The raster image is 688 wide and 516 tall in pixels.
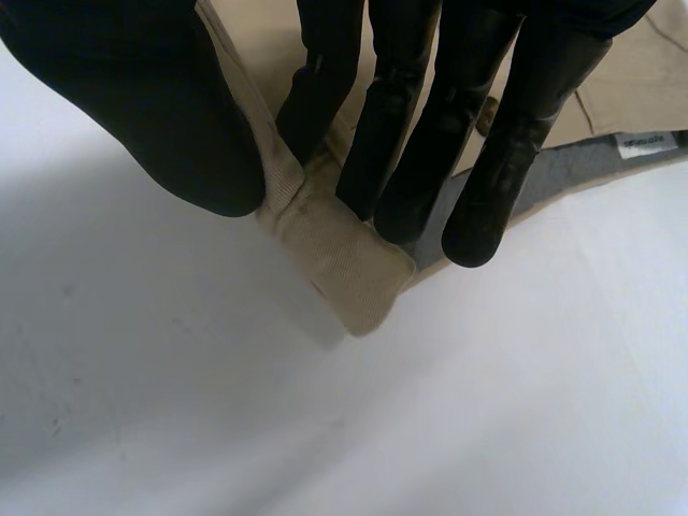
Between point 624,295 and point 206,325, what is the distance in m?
0.329

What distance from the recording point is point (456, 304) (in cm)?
30.2

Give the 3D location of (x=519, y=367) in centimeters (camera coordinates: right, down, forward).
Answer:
(13.4, 8.4, 31.4)

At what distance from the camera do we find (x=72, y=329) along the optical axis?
224 millimetres

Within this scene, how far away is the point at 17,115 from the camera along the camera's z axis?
0.736 feet

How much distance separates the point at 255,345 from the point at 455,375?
142mm

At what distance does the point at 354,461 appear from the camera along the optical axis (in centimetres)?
26.7

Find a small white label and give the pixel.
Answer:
(640,143)

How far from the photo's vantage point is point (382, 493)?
27.0 cm

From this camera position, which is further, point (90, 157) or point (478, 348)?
point (478, 348)

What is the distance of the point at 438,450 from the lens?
0.287 metres

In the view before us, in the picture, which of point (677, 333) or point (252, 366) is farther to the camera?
point (677, 333)

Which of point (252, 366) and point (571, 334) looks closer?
point (252, 366)

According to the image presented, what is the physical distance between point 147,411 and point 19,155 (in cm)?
15.4

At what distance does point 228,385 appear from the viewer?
24.6 centimetres

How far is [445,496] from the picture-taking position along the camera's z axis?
284 mm

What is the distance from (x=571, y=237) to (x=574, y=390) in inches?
4.75

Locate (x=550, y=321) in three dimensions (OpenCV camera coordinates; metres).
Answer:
(0.163, 0.052, 0.325)
